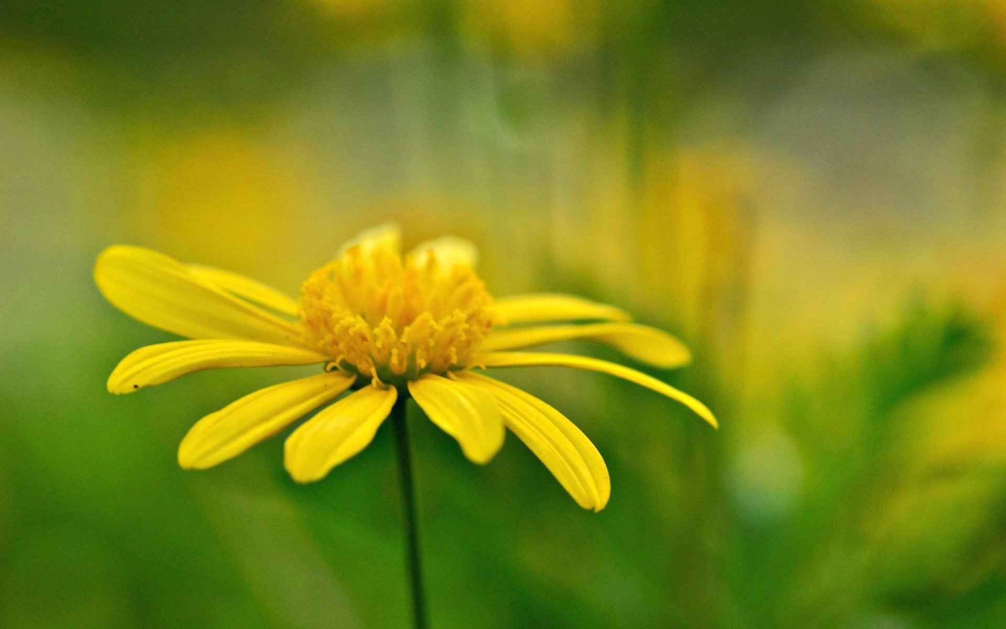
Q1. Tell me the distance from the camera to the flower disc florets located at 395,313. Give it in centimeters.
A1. 11.0cm

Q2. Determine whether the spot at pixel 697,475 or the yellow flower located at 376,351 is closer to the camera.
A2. the yellow flower located at 376,351

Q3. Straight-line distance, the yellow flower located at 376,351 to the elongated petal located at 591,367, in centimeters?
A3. 1.8cm

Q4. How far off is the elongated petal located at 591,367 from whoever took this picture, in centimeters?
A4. 10.3cm

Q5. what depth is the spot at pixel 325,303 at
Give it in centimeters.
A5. 10.9cm

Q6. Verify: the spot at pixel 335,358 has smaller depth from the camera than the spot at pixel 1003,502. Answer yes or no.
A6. yes

